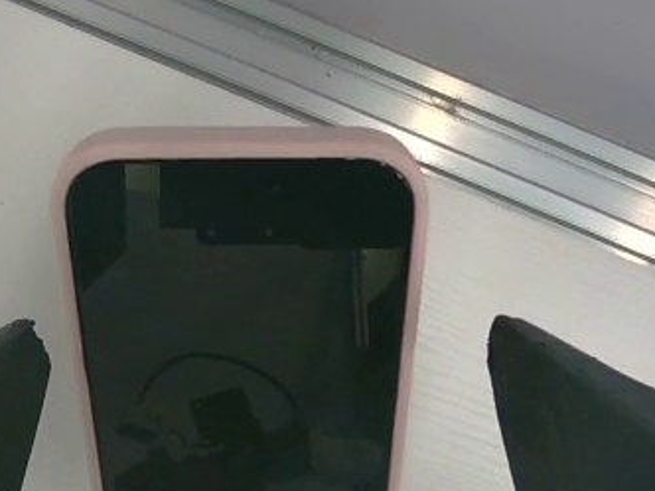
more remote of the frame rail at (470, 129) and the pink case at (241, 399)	frame rail
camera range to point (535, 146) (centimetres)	33.0
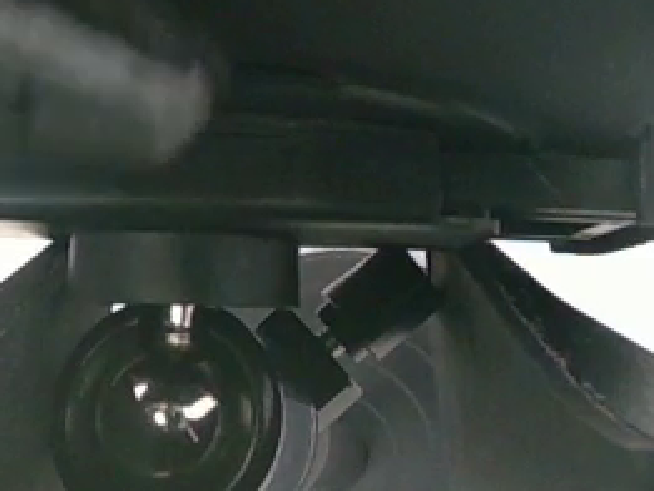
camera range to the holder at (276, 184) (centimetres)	10.2
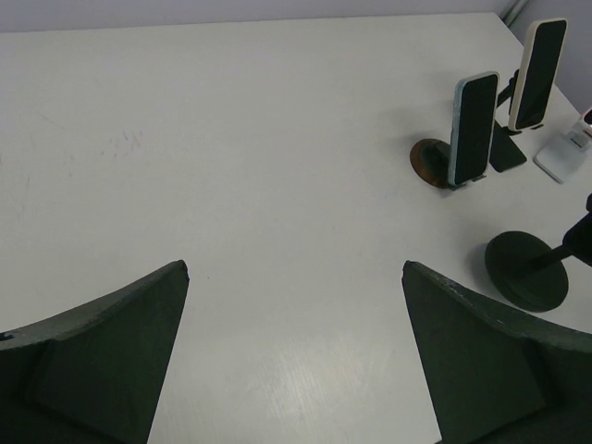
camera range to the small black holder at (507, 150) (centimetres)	61.8
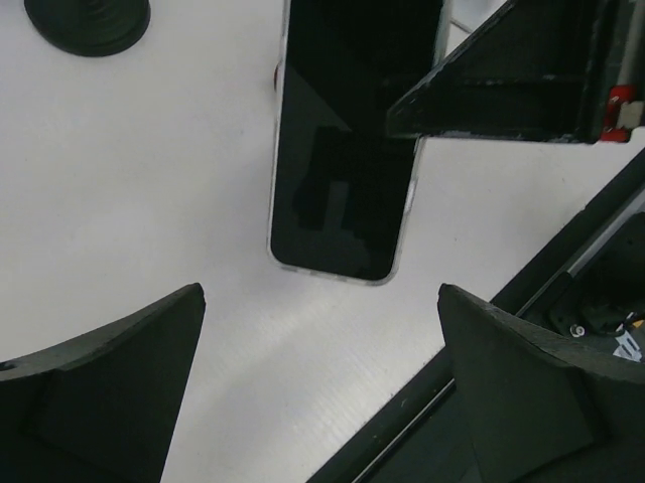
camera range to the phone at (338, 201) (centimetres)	21.2
